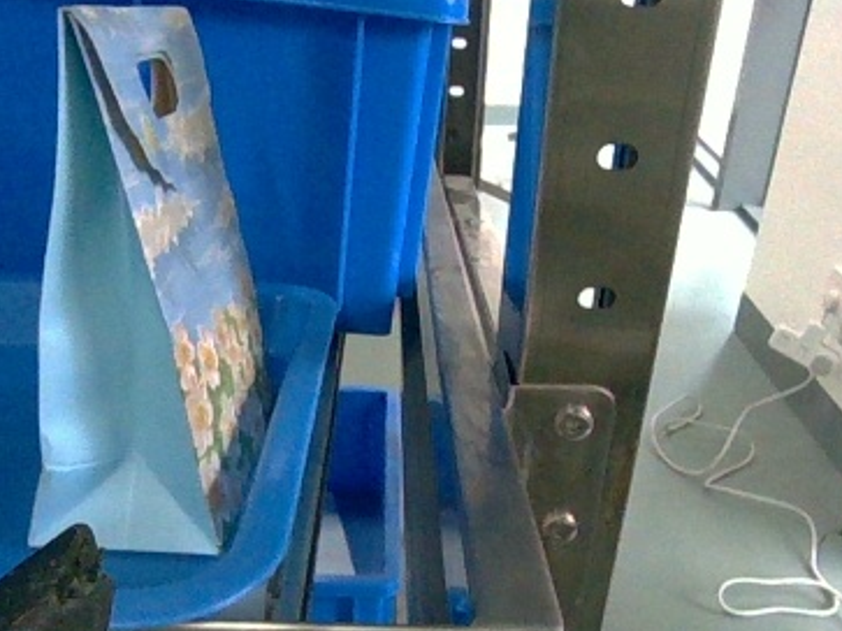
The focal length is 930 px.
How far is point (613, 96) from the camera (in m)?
0.279
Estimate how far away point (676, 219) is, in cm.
30.0
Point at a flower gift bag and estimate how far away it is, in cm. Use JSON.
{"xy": [154, 397], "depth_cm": 26.7}
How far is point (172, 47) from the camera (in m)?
0.302
